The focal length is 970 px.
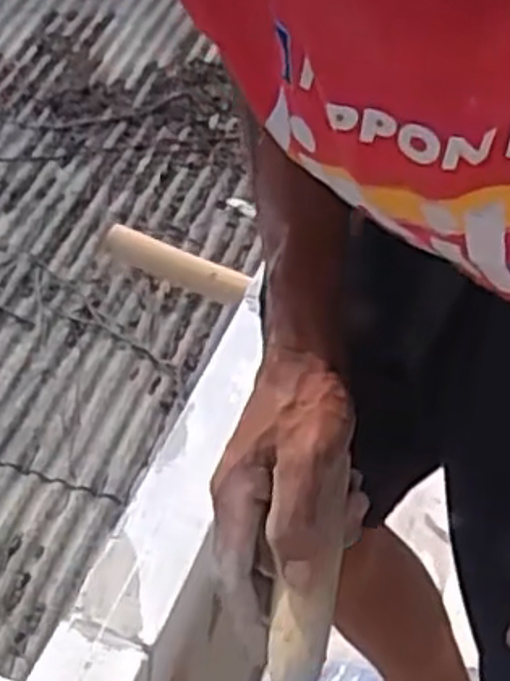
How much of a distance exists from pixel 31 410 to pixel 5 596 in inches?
21.81

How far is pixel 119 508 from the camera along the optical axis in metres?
2.510

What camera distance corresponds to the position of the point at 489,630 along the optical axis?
1.713ft

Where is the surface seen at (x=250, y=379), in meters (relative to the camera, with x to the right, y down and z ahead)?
(-0.007, 0.051, 1.266)

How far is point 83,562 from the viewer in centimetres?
238.2

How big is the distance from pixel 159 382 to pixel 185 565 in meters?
1.756

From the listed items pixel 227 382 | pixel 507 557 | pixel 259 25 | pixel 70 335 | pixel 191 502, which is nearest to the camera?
pixel 259 25

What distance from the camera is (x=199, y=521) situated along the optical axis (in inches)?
41.75

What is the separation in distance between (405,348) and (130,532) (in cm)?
58.9

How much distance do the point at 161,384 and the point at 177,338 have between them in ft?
0.597

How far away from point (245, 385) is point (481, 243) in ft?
3.217

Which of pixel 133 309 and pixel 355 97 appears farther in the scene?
pixel 133 309

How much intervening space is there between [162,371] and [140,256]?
1.242 metres

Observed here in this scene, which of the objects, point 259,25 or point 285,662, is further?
point 285,662

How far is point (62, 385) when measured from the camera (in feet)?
8.936

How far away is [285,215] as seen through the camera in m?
0.493

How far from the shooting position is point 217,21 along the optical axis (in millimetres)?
313

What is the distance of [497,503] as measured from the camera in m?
0.497

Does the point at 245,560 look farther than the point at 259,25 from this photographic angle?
Yes

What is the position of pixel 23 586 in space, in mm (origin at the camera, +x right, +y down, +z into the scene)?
(-572, 606, 2328)

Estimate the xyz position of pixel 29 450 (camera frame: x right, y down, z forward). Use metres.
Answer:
(-0.606, 0.296, 2.572)

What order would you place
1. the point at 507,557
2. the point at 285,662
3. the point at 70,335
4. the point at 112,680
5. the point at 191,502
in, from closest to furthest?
the point at 285,662 → the point at 507,557 → the point at 112,680 → the point at 191,502 → the point at 70,335

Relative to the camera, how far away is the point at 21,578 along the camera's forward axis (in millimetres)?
2341
